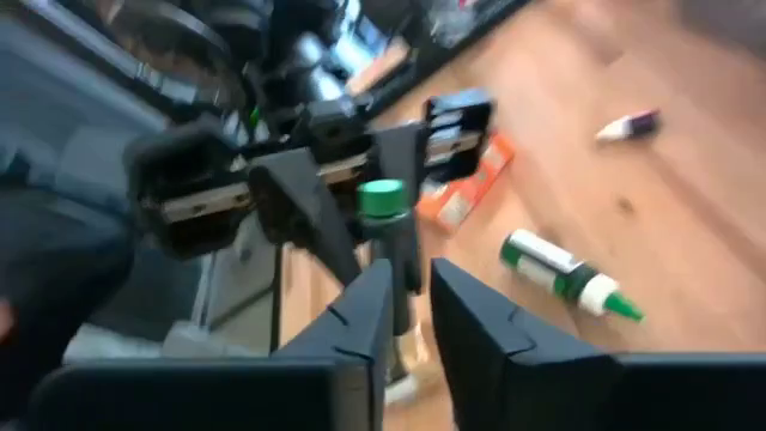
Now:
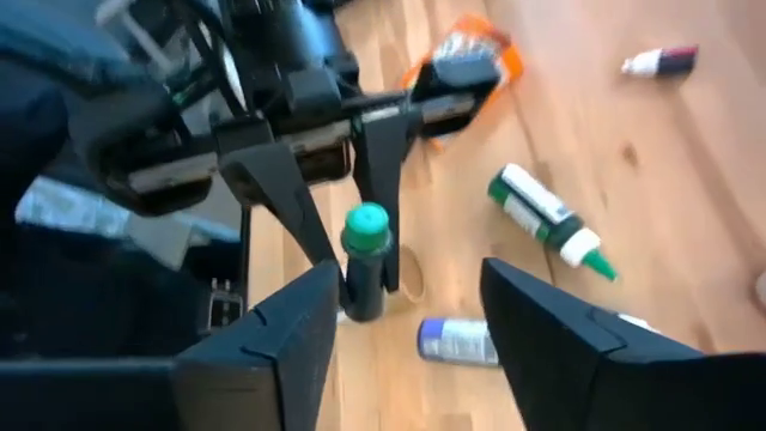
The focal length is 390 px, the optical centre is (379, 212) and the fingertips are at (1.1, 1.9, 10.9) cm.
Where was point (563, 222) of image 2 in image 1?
[575, 270]
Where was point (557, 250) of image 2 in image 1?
[576, 301]
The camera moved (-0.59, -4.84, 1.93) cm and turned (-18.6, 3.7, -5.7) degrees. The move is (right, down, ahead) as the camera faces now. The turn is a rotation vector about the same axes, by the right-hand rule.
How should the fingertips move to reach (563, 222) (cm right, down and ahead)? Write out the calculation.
Same point in image 1: (575, 270)
Lens distortion: small
With the camera's turn undone = (575, 270) rotated by (18.6, -3.7, 5.7) degrees = (544, 160)
Parallax in y = 160 − 222 = -62 px
Pixels from centre = 160 − 212 = -52 px
Depth = (focal length × move down − pixels from centre × move ahead) ÷ parallax = (390 × (-4.84) − (-52) × 1.93) ÷ (-62) = (-1887.6 − (-100.36)) ÷ (-62) = -1787.24 ÷ (-62) = 28.8 cm
Right of the camera = (x − centre x) × depth ÷ focal length = (563 − 379) × 28.8 ÷ 390 = 13.6 cm
Down from the camera = (y − centre y) × depth ÷ focal length = (222 − 212) × 28.8 ÷ 390 = 0.7 cm
From the fingertips = (right, down, depth) − fingertips = (13.6, 0.7, 28.8) − (1.1, 1.9, 10.9) = (12.5, -1.2, 17.9) cm
Would closing now pinch that exact spot? no
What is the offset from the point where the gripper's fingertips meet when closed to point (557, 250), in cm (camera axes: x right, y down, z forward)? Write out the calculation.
Same point in image 1: (576, 301)
Lens distortion: small
With the camera's turn undone = (576, 301) rotated by (18.6, -3.7, 5.7) degrees = (537, 189)
Parallax in y = 189 − 250 = -61 px
Pixels from centre = 189 − 212 = -23 px
Depth = (focal length × move down − pixels from centre × move ahead) ÷ parallax = (390 × (-4.84) − (-23) × 1.93) ÷ (-61) = (-1887.6 − (-44.39)) ÷ (-61) = -1843.21 ÷ (-61) = 30.2 cm
Right of the camera = (x − centre x) × depth ÷ focal length = (557 − 379) × 30.2 ÷ 390 = 13.8 cm
Down from the camera = (y − centre y) × depth ÷ focal length = (250 − 212) × 30.2 ÷ 390 = 2.9 cm
From the fingertips = (right, down, depth) − fingertips = (13.8, 2.9, 30.2) − (1.1, 1.9, 10.9) = (12.7, 1.0, 19.3) cm
Would closing now pinch that exact spot? no
